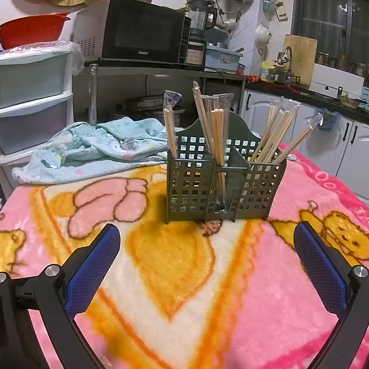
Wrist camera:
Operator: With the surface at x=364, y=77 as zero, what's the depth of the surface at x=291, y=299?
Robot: -96.6 cm
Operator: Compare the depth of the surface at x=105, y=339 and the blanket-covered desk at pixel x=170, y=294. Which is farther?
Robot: the blanket-covered desk at pixel x=170, y=294
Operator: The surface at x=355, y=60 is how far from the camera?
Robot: 121.4 cm
